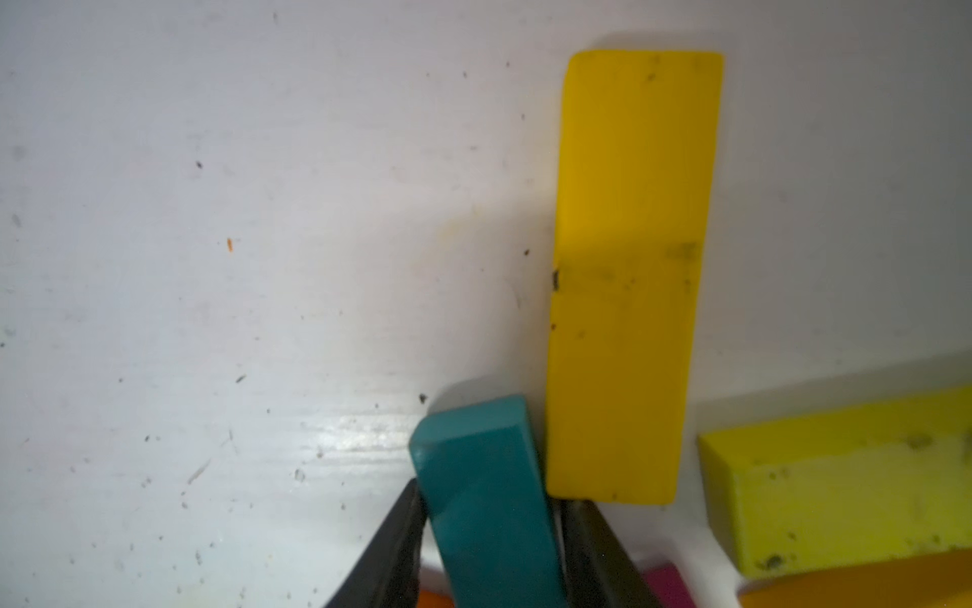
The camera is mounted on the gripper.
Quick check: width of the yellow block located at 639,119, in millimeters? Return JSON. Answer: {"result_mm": 30}
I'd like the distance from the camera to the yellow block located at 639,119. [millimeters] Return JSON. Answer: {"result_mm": 68}
